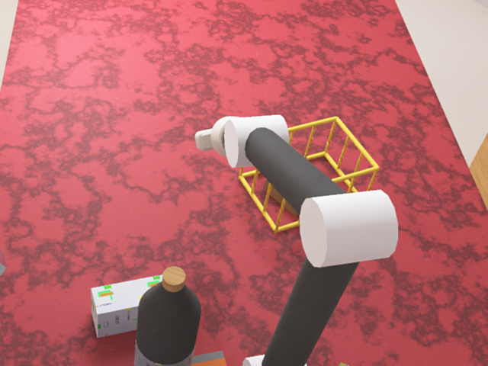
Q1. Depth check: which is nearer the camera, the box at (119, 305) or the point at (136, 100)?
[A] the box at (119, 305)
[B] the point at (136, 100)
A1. A

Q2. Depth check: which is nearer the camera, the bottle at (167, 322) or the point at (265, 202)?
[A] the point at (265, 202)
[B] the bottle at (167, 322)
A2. B

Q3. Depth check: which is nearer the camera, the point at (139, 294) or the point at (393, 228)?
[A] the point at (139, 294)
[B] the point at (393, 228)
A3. B

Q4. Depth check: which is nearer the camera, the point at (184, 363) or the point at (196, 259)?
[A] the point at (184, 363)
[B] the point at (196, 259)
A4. A

